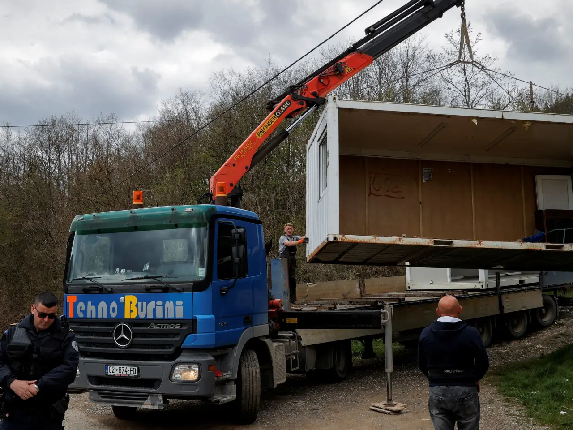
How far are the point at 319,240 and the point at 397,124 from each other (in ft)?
6.89

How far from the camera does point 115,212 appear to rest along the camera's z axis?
7420 mm

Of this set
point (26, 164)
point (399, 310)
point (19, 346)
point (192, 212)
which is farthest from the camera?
point (26, 164)

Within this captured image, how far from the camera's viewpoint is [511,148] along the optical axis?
1033 cm

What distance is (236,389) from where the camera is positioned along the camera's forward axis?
745 centimetres

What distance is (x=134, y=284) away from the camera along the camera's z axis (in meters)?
7.03

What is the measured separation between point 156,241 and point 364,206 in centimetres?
453

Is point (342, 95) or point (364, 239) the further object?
point (342, 95)

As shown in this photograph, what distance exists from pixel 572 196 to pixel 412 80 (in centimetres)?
1413

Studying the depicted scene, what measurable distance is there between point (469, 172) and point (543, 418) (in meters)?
5.04

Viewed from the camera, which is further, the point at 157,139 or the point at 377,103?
the point at 157,139

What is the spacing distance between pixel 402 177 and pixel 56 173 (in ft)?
103

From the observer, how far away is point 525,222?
11.0 m

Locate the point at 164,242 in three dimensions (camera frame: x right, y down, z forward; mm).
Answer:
(-1469, 335, 7195)

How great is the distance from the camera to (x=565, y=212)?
34.4ft

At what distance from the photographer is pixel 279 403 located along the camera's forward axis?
9086 millimetres

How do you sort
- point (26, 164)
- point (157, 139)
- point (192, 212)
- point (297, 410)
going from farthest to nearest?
1. point (26, 164)
2. point (157, 139)
3. point (297, 410)
4. point (192, 212)

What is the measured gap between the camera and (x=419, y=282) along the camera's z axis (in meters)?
14.1

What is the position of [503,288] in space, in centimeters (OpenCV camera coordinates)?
(497, 168, 1380)

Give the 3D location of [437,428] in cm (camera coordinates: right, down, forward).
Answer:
(118, 166, 469)

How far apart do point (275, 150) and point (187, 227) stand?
16.4 metres

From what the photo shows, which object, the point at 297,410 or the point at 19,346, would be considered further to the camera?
the point at 297,410

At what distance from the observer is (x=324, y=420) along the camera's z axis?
7.78 m
